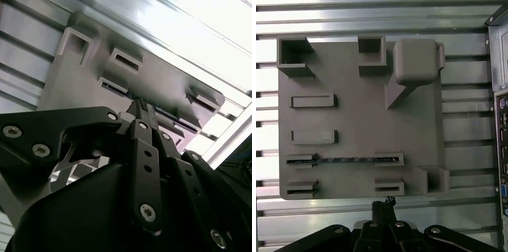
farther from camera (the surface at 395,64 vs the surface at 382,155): The surface at 382,155.
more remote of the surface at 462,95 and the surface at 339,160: The surface at 462,95.
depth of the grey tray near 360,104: 27.3 cm.
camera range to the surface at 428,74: 14.0 cm.
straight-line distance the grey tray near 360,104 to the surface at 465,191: 18.5 cm.
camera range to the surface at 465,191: 28.9 cm.
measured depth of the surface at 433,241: 10.3 cm.
